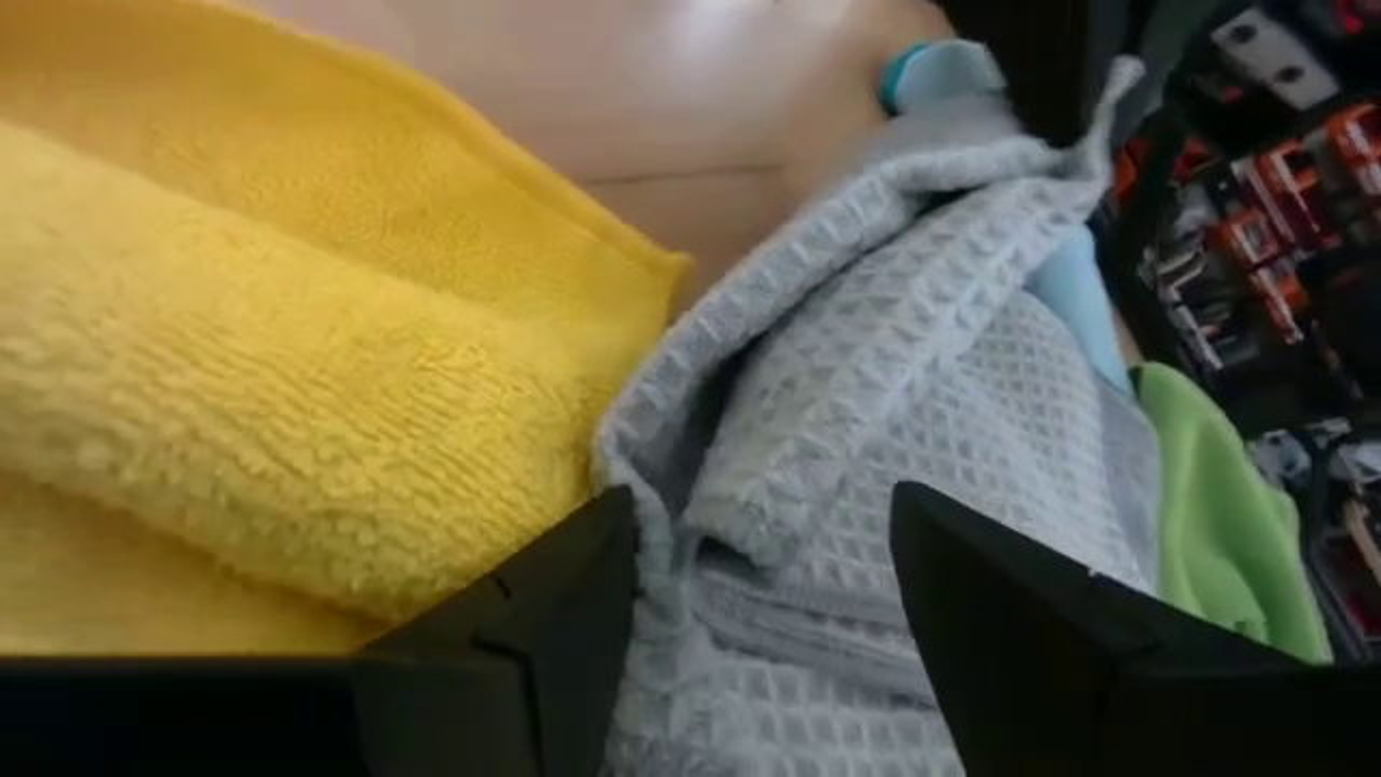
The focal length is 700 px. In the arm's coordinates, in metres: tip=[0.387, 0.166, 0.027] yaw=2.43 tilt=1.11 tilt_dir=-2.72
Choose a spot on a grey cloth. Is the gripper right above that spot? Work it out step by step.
Grey cloth: at (754, 497)
Going straight down, the gripper lands at: (760, 512)
Offset right in the image ≈ -0.003 m
Offset up in the image ≈ 0.001 m
Image right, in the arm's axes = (cos(yaw), sin(yaw)) = (cos(2.43), sin(2.43)) = (-0.757, 0.653)
Image up, in the arm's axes = (-sin(yaw), cos(yaw)) = (-0.653, -0.757)
Move = offset right × image right + offset up × image up = -0.003 × (-0.757, 0.653) + 0.001 × (-0.653, -0.757) = (0.002, -0.003) m
Target = tip + move = (0.387, 0.166) + (0.002, -0.003) = (0.389, 0.163) m
Distance to move = √(0.002² + (-0.003)²) = 0.004 m
Lined up (within 0.02 m)? 0.004 < 0.02, so yes
